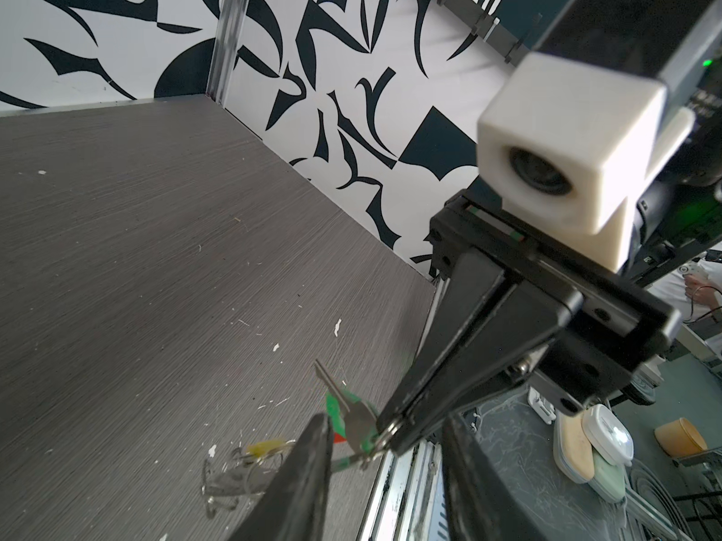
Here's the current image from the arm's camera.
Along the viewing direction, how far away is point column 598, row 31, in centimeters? 6 centimeters
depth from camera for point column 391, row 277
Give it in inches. 27 inches
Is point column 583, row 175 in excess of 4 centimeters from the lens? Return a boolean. true
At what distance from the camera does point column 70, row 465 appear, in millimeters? 301 millimeters
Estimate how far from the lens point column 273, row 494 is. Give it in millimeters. 66 millimeters
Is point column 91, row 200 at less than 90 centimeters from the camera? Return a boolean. true
